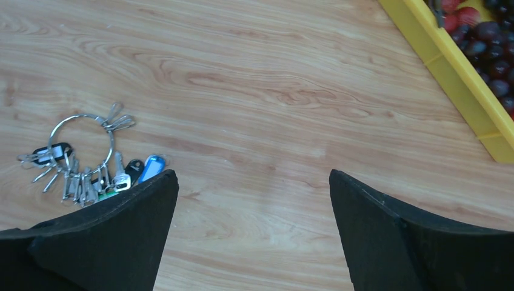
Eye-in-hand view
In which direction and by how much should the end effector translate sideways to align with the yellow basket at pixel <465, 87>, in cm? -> Close to 27.5 cm to the right.
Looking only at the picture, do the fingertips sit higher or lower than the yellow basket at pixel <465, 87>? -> In the picture, the fingertips appear lower than the yellow basket at pixel <465, 87>.
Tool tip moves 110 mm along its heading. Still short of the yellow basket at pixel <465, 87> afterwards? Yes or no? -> Yes.
